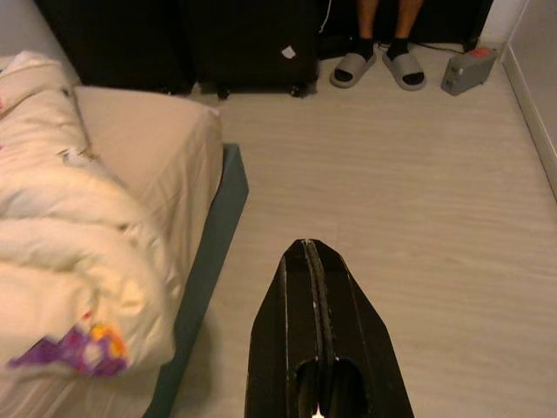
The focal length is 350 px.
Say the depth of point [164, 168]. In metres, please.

~0.648 m.

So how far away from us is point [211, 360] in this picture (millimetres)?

~814 mm.

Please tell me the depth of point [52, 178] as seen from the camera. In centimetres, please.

~45.4 cm.

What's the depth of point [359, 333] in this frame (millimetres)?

~72 mm.

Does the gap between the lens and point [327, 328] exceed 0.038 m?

Yes.

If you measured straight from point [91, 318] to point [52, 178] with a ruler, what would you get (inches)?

~7.3 in.

